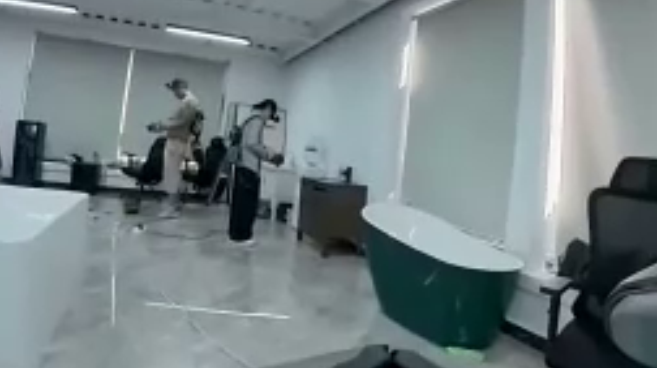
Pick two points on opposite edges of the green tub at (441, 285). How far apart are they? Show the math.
True size ≈ 96.8 cm
Opposite edges: (366, 245), (504, 314)
Size in the image = √((504 − 366)² + (314 − 245)²) = 154 px
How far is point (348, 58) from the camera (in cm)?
492.9
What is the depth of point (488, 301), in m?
2.067
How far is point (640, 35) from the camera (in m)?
2.006
